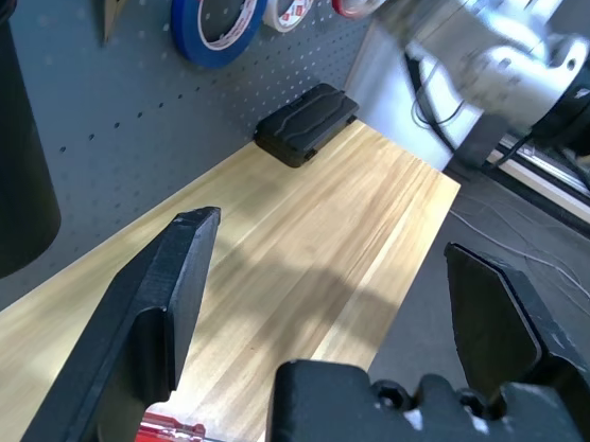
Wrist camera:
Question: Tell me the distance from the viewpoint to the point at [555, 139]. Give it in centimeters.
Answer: Estimated at 27.0 cm.

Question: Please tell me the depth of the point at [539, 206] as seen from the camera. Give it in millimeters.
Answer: That's 1932 mm.

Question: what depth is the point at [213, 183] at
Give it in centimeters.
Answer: I'd estimate 53.2 cm.

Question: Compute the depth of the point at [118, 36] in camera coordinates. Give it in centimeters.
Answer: 29.3 cm, roughly.

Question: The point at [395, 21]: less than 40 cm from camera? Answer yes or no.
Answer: yes

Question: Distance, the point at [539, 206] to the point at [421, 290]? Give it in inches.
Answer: I get 40.5 in.

